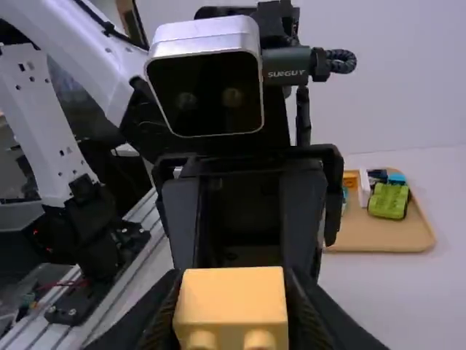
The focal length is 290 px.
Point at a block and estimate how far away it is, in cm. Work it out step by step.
Pixel: (231, 302)
Edges: (175, 308), (286, 308)
Size in pixels = 286 - 175 = 111 px
Real size ≈ 3.0 cm
Distance from the camera = focal length * real size / size in pixels = 290 * 3.0 / 111 = 7.8 cm
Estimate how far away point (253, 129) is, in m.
0.122
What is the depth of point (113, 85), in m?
0.238
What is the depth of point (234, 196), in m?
0.144
